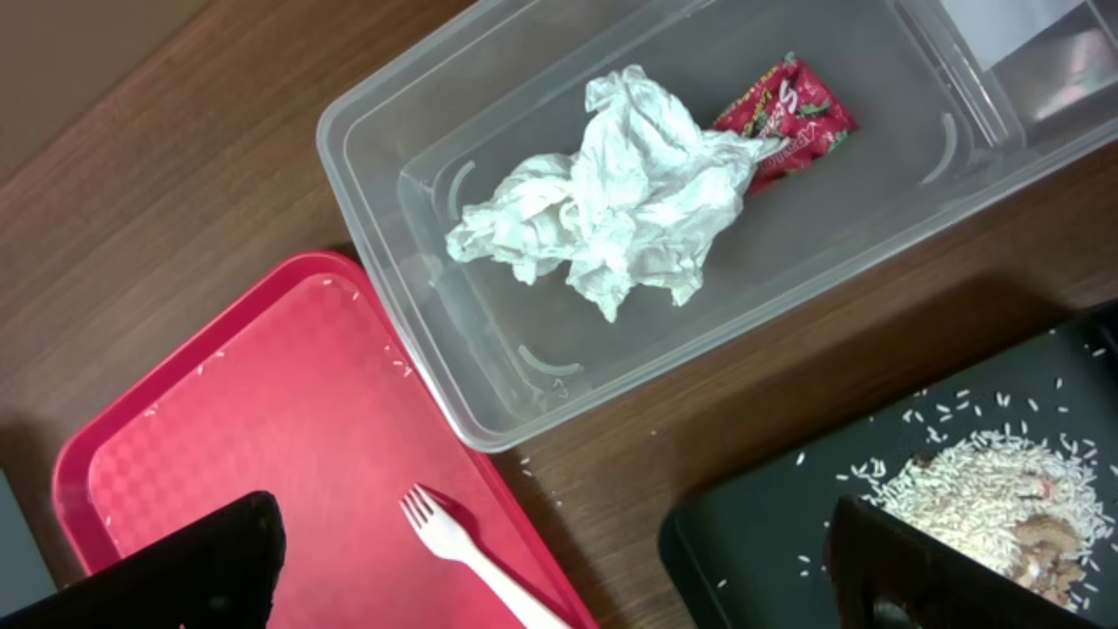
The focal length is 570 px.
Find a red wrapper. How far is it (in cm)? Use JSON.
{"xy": [790, 107], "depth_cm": 30.6}
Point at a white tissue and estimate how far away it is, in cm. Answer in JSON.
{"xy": [619, 208], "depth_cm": 30.4}
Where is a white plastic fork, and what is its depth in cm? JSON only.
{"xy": [441, 532], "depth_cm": 35.7}
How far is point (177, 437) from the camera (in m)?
0.400
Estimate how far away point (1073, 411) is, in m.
0.294
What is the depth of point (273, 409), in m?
0.385
